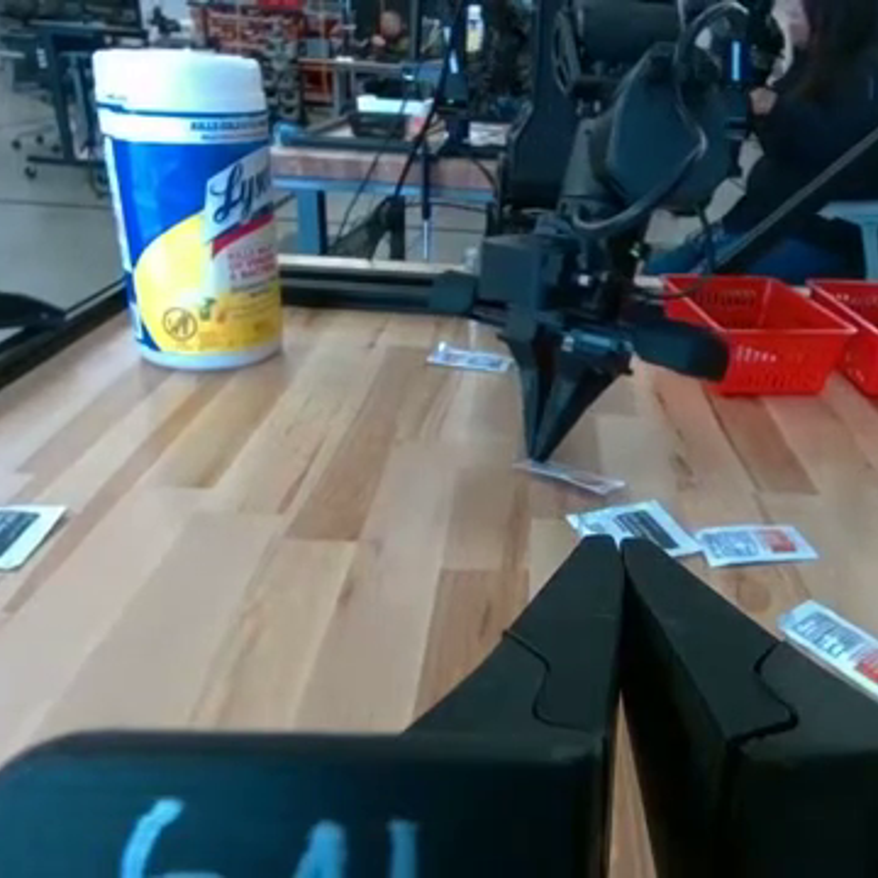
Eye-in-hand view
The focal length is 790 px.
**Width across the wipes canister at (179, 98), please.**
0.103 metres

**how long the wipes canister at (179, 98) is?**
0.210 metres

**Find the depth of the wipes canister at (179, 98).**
0.501 metres

